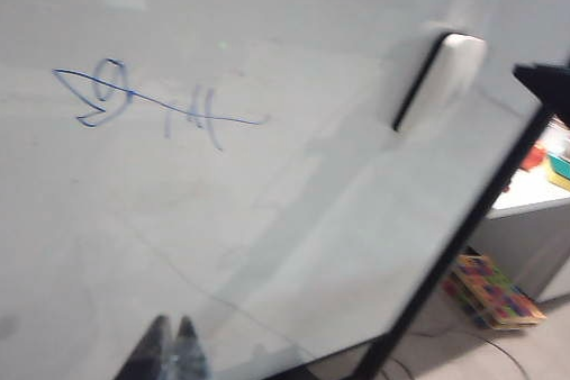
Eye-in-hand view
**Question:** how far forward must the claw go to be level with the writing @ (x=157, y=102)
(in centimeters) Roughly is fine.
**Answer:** 29cm

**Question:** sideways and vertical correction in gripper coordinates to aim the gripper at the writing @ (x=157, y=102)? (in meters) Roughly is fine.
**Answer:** 0.04m to the left and 0.09m down

